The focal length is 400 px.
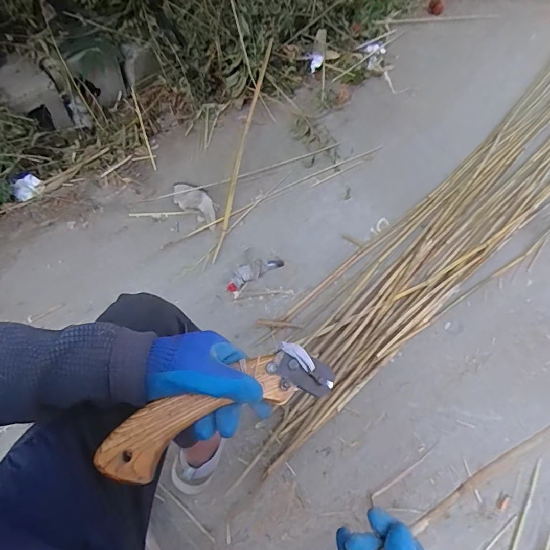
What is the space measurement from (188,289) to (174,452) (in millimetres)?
379

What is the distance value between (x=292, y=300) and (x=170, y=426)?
0.68 meters

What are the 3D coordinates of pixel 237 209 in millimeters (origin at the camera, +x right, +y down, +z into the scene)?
(-106, -183, 1119)

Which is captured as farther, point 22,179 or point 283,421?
point 22,179

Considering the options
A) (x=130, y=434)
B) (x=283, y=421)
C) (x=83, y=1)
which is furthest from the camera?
(x=83, y=1)

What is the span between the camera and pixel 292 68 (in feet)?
4.44

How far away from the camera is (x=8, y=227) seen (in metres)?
1.02

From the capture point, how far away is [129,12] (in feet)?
3.60

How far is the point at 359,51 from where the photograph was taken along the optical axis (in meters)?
1.43

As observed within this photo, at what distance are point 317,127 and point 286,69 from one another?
0.24 metres

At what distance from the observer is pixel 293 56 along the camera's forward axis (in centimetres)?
134.6

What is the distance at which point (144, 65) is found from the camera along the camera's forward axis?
1.15m

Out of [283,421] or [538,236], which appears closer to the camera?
[283,421]

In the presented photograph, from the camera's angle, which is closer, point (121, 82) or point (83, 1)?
point (83, 1)

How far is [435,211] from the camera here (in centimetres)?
118.4

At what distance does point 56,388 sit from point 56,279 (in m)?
0.72

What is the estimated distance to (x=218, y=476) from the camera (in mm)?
831

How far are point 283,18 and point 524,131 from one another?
0.86 metres

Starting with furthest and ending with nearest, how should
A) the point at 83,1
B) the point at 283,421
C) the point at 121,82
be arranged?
1. the point at 121,82
2. the point at 83,1
3. the point at 283,421

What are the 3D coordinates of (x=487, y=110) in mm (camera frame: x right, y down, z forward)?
(764, -596, 1499)

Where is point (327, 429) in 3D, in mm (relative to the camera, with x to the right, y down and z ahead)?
(114, 340, 899)

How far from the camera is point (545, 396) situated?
0.99 m

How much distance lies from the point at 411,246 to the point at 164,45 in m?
0.90
